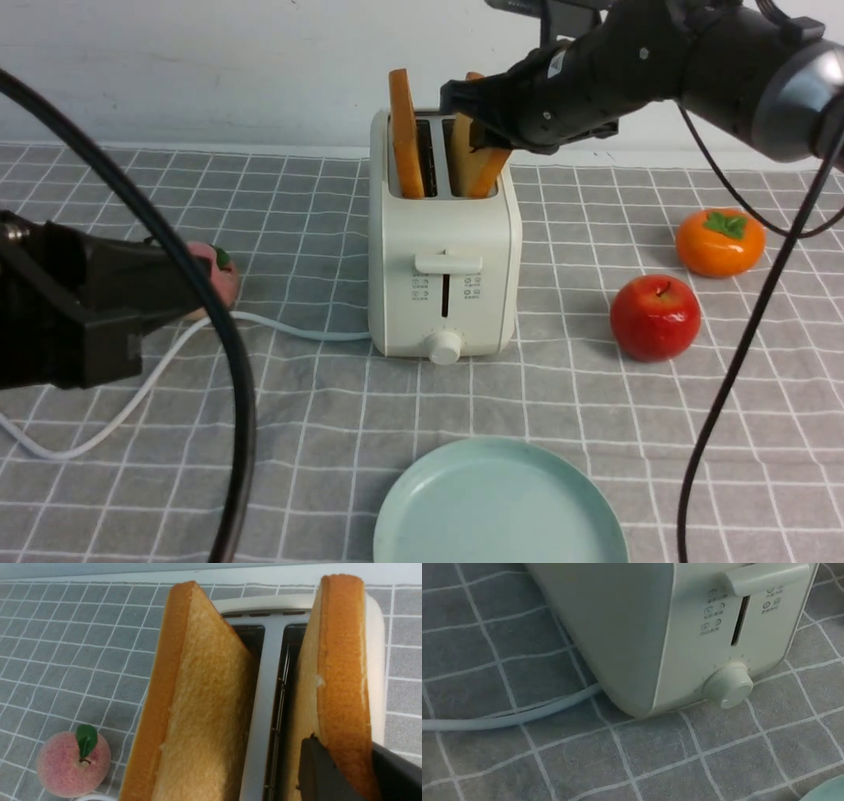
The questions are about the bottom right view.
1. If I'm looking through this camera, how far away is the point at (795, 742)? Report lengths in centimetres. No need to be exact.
49 centimetres
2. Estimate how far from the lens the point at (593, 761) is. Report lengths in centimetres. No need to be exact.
46 centimetres
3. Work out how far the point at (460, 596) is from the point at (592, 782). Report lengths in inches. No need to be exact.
7 inches
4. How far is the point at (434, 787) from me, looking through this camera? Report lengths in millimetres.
436 millimetres
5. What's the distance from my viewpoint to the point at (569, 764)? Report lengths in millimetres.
453 millimetres
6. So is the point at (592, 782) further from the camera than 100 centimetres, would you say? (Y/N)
N
